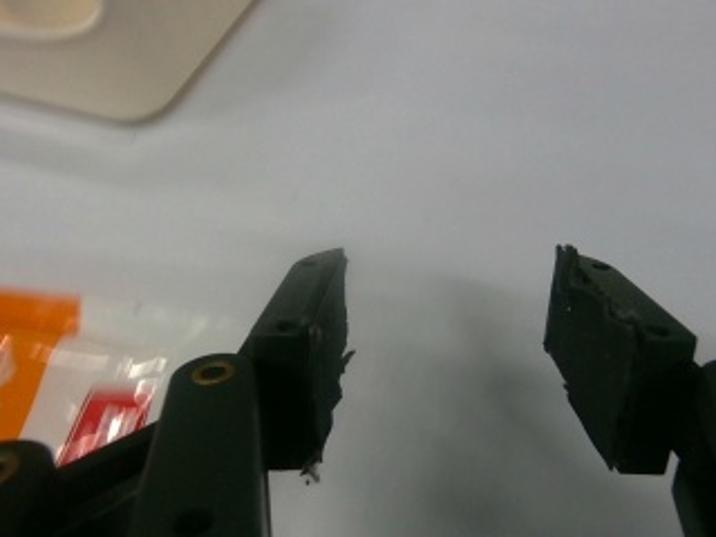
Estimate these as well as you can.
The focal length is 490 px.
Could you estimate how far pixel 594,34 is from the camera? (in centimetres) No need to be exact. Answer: 23 centimetres.
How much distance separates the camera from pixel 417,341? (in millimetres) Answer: 161 millimetres.
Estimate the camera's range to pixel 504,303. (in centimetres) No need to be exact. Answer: 16 centimetres.
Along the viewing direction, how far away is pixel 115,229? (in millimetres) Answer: 199 millimetres.
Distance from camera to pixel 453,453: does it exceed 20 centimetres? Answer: Nope.
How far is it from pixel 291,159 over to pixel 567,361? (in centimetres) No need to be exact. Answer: 15 centimetres.
